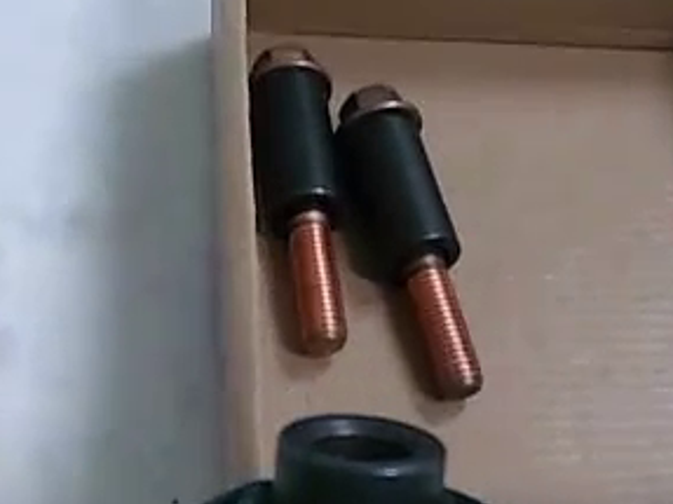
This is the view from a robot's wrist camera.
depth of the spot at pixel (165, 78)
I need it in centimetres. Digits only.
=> 26.4
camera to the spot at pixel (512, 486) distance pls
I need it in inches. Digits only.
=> 8.2
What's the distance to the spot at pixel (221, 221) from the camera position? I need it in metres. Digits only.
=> 0.202
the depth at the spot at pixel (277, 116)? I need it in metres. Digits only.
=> 0.238
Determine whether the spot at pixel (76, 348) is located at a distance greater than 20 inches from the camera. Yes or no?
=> No
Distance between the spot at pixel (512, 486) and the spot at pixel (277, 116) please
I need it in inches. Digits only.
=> 3.8
